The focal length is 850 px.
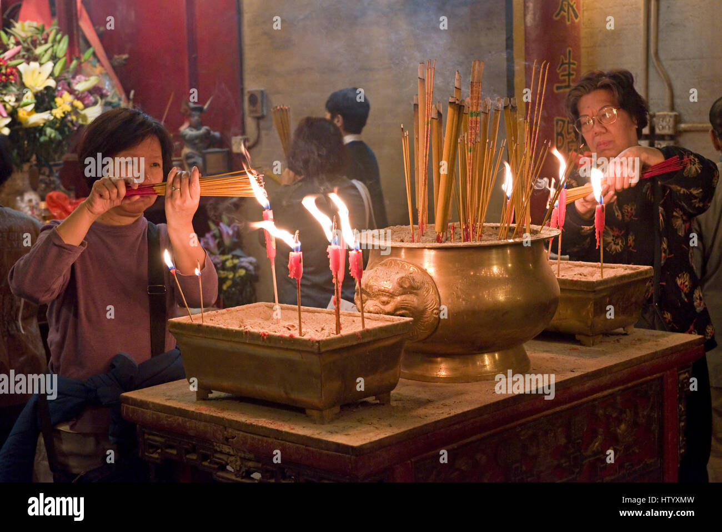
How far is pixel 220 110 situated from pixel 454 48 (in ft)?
7.59

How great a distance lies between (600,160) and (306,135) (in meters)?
1.41

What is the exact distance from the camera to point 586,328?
7.45ft

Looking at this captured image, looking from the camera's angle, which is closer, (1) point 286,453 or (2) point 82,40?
(1) point 286,453

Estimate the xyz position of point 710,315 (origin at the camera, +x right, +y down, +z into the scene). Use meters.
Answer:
(1.33, 0.19, 3.22)

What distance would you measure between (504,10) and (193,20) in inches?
111

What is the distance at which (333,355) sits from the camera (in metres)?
1.60

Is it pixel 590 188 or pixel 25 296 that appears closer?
pixel 25 296

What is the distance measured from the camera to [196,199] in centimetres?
204

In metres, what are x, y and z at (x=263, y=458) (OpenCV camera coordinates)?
(-0.19, 0.38, 1.67)

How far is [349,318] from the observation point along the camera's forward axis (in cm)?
180

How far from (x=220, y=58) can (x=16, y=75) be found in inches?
85.6

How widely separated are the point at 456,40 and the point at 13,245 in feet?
9.20

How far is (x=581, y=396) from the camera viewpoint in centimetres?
200

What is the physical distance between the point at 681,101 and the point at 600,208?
8.21 ft

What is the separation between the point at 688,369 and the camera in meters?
2.36

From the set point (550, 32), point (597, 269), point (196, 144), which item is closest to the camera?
point (597, 269)

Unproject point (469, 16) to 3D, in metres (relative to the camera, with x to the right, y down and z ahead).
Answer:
(0.61, -1.40, 4.76)

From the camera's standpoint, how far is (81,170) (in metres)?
2.22

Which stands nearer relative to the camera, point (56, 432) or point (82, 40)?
point (56, 432)

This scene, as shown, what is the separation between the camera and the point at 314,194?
3.68 metres

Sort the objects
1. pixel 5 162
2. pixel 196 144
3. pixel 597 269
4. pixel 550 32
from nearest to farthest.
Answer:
pixel 597 269
pixel 5 162
pixel 550 32
pixel 196 144

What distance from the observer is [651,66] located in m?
4.52
